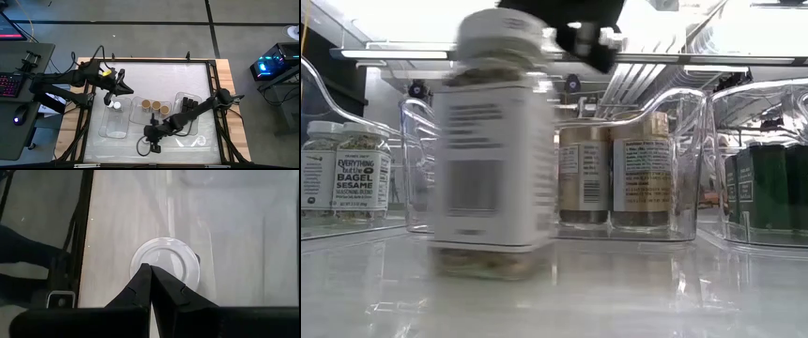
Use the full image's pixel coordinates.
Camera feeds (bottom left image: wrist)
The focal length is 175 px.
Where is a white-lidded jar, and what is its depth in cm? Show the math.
Location: (166, 260)
Opposite edges: (134, 254), (199, 267)
Span in pixels = sqrt((199 - 134)^2 + (267 - 254)^2) = 66 px
Physical span ≈ 7.5 cm
Distance = focal length * physical span / span in pixels = 175 * 7.5 / 66 = 19.9 cm
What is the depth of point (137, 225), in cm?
21.8
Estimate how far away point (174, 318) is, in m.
0.061
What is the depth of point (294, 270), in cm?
16.2
